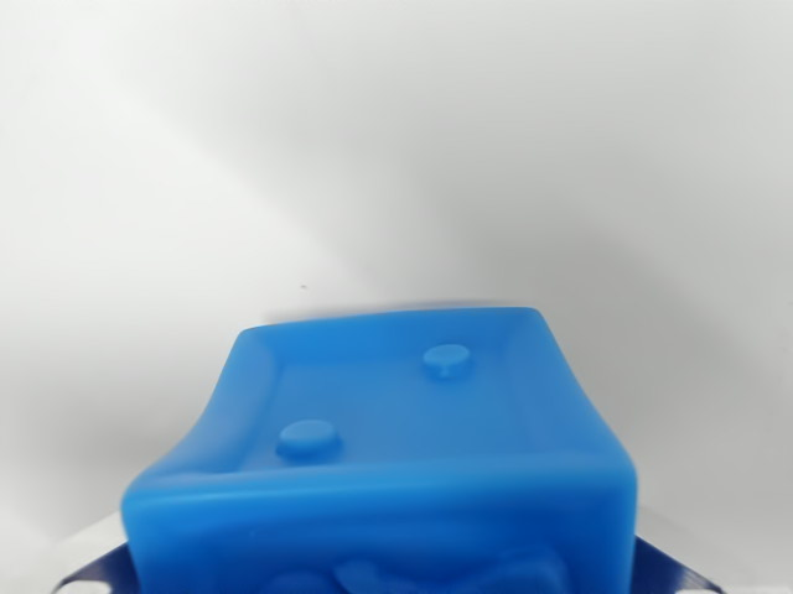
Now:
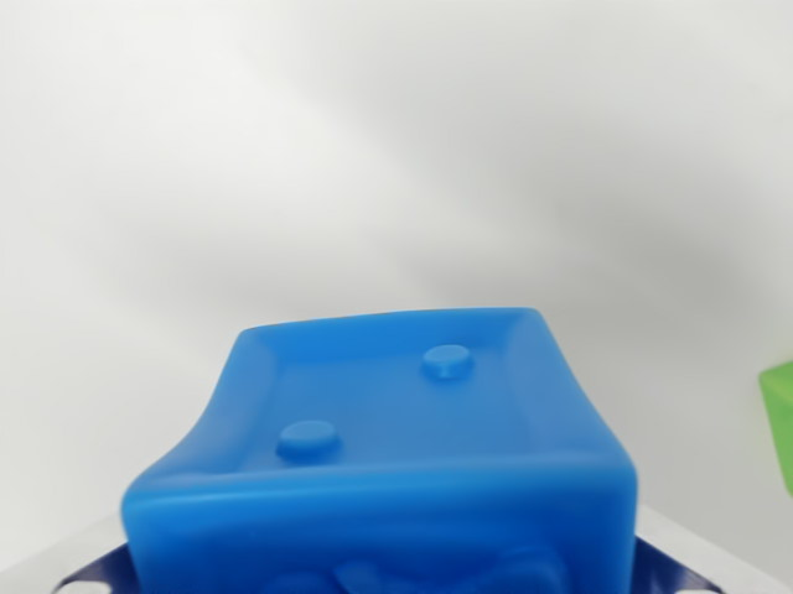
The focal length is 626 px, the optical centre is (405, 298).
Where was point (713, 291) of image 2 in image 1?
out of view
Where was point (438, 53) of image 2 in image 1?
[644, 46]
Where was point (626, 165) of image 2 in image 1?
out of view
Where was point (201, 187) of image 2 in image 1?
[180, 225]
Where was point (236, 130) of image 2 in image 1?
[256, 134]
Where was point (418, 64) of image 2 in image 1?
[604, 61]
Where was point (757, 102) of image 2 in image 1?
out of view
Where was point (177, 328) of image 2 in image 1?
[109, 453]
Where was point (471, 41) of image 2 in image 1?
[709, 33]
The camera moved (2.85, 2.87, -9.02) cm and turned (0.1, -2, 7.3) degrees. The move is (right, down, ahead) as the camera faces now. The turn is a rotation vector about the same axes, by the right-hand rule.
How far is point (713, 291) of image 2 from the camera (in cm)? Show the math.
In image 1: out of view, so can't triangulate
Depth by eye ≈ 21.8 cm
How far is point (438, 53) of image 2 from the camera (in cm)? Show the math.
In image 1: (644, 46)
Lens distortion: small
With the camera's turn undone = (644, 46) rotated by (-0.1, 2, -7.3) degrees = (635, 14)
Disparity in x = 635 - 438 = 197 px
Pixels from centre = 635 - 405 = 230 px
Depth = (focal length · move right - pixels from centre · move ahead) / disparity = (626 · 2.85 - 230 · (-9.02)) / 197 = (1784.1 - (-2074.6)) / 197 = 3858.7 / 197 = 19.6 cm
